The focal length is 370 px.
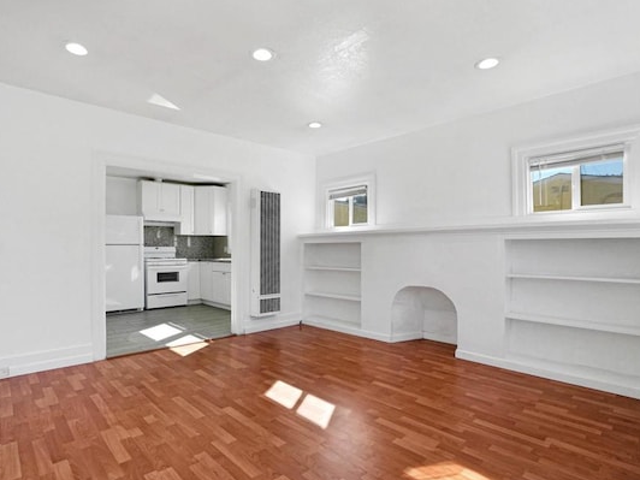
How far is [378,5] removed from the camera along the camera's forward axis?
2241 mm

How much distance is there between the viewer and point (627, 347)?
3.18m

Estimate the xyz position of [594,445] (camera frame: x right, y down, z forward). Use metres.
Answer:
(1.58, 1.19, 2.23)

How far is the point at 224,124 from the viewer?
14.1ft

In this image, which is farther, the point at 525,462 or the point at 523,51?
the point at 523,51

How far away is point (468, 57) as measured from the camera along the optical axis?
9.52ft

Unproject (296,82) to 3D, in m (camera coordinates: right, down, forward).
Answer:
(-0.21, -1.39, 3.26)

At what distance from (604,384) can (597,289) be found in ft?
2.55

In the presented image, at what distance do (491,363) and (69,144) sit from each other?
4675mm

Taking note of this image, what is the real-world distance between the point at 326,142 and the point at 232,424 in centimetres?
384

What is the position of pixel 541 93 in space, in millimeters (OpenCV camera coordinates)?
(2073, -1378, 3596)

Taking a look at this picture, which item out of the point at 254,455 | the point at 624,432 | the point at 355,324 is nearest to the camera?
the point at 254,455

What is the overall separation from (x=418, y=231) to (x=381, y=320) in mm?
1226

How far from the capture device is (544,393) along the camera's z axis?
9.92ft

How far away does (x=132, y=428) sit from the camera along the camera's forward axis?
2.28m

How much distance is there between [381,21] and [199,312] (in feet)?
17.9

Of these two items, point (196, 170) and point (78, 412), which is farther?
point (196, 170)

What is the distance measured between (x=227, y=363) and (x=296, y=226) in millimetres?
2492

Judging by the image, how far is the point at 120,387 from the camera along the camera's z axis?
9.68ft

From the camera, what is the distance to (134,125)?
3938 millimetres

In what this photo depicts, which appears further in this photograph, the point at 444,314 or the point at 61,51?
the point at 444,314

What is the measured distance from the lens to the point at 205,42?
259 cm

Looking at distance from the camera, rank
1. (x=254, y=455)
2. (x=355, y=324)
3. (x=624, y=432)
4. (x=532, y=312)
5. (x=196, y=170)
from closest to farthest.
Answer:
(x=254, y=455) < (x=624, y=432) < (x=532, y=312) < (x=196, y=170) < (x=355, y=324)
